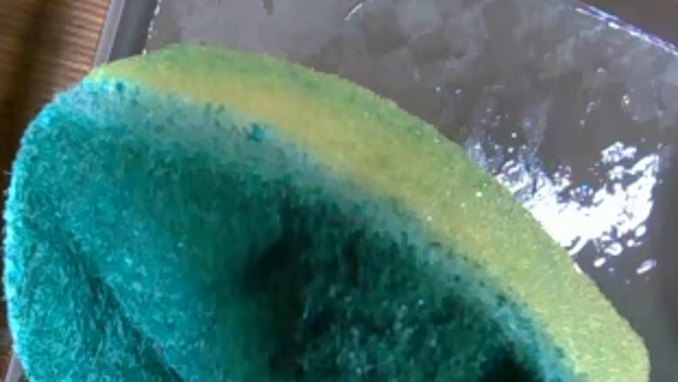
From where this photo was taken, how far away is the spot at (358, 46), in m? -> around 0.221 metres
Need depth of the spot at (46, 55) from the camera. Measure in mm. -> around 193 millimetres
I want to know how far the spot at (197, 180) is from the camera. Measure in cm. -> around 6.6 centimetres
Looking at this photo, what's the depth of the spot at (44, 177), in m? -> around 0.070 metres
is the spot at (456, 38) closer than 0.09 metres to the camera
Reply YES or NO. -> NO
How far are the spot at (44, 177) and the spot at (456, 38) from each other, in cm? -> around 17.8 centimetres
